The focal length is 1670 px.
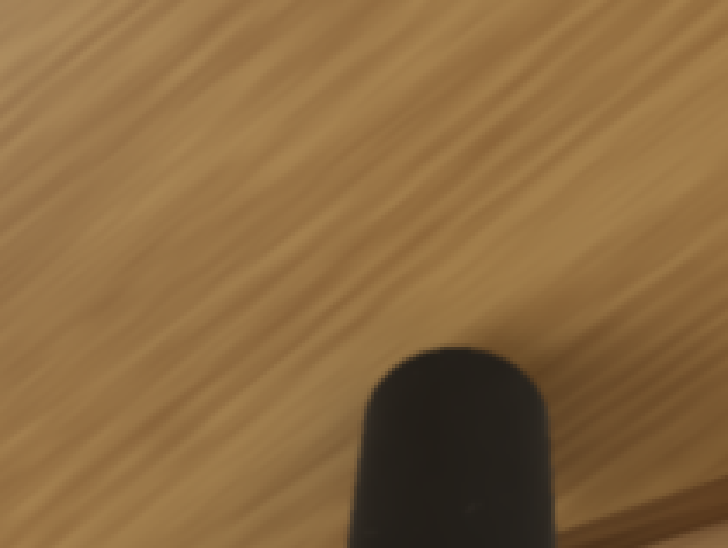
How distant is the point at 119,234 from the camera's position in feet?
0.93

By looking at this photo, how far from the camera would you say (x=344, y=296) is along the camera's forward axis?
0.29 m

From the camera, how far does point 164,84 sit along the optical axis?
10.69 inches

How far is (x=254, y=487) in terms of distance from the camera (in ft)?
1.00

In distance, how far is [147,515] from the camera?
0.31 metres

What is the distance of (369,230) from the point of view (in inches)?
11.04

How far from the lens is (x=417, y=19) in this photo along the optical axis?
26.3cm

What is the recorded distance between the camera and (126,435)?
0.988 feet
